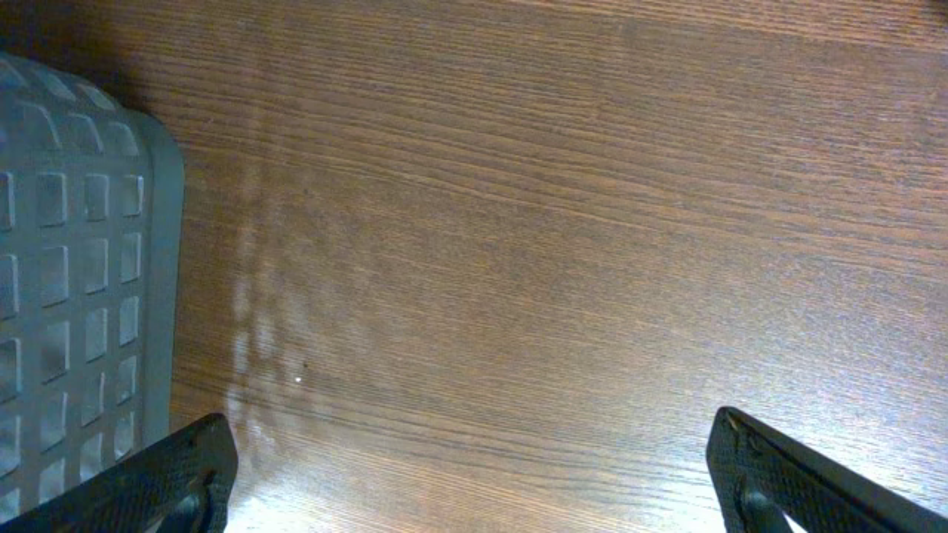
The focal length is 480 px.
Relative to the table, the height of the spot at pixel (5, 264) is 116 mm.
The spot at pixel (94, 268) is 72 mm above the table.
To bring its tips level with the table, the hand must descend 189 mm.
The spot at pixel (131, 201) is 48 mm above the table.
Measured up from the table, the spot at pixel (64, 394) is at 91 mm.
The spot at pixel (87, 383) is 78 mm above the table.
